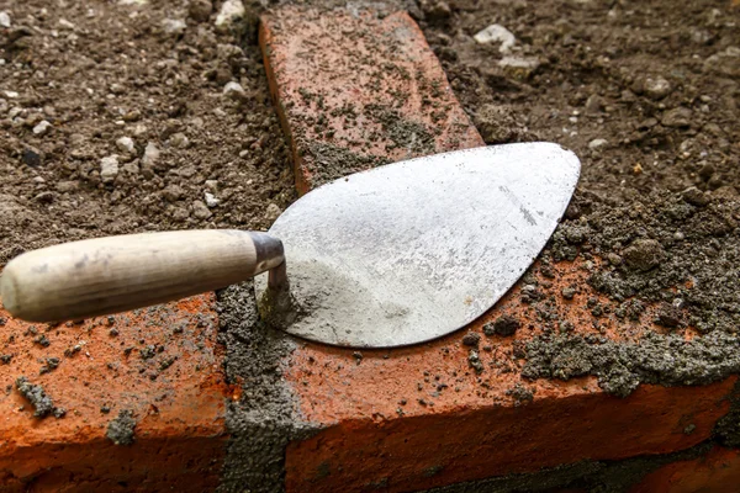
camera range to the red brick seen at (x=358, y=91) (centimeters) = 67.6
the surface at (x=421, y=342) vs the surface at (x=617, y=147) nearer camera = surface at (x=421, y=342)
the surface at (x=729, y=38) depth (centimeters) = 77.6
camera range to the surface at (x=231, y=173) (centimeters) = 65.4
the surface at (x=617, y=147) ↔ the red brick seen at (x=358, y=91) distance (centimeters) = 15.8
